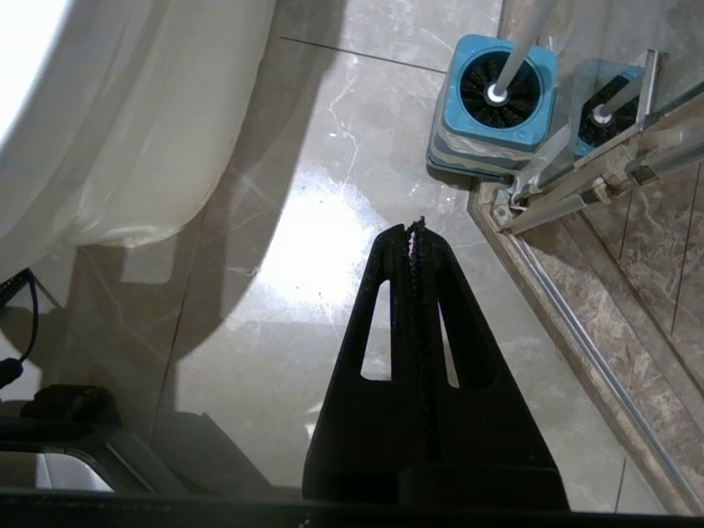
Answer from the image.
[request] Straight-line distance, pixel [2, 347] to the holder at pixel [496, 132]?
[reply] Roughly 628 millimeters
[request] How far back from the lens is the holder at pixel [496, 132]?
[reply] Roughly 444 millimeters
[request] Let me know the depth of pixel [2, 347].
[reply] Roughly 589 millimeters
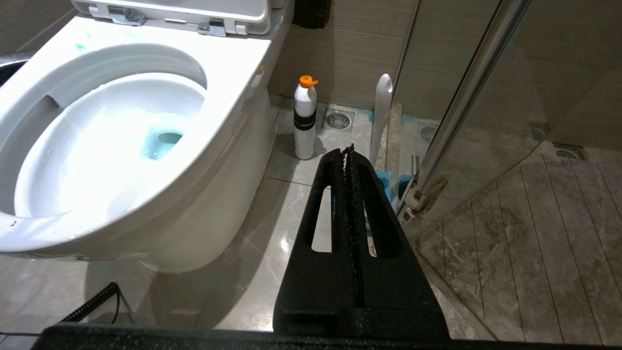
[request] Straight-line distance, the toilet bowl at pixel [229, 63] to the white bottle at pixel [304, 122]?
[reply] Roughly 299 millimeters
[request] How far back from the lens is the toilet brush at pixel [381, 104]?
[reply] Roughly 522 millimeters
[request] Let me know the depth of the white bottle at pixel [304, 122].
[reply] Roughly 819 millimeters
